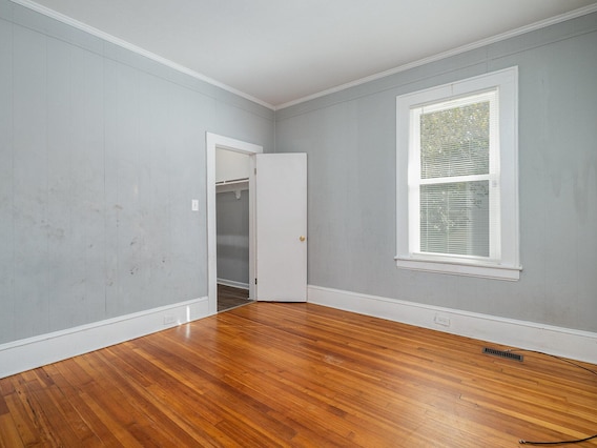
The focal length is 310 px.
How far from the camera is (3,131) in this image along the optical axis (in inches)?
90.9

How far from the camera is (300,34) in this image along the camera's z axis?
2.92m

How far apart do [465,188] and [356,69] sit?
1.84m

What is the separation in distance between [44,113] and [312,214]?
310 centimetres

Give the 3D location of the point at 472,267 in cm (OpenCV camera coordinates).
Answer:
(173, 44, 313)

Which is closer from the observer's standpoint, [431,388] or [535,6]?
[431,388]

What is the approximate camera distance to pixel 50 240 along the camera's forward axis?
2.55m

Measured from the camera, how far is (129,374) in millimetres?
2357

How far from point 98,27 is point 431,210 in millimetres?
3735

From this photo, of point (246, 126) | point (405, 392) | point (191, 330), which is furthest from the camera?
point (246, 126)

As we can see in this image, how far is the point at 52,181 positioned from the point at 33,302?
100cm

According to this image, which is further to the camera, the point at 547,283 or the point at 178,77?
the point at 178,77

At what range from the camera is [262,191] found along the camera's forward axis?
4.47 m

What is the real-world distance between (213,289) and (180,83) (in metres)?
2.48

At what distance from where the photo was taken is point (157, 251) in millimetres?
3308

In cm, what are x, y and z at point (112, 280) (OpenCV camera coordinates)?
(-179, 54, 295)

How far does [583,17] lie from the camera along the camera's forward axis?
2.62 m

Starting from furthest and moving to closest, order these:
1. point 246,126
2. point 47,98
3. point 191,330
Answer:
1. point 246,126
2. point 191,330
3. point 47,98

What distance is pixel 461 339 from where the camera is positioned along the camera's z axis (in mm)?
3097

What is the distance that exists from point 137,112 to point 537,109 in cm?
381

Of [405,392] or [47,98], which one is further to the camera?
[47,98]

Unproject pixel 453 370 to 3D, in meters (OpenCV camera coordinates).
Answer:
(1.21, 1.15, 2.45)

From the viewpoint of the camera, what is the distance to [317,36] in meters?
2.96
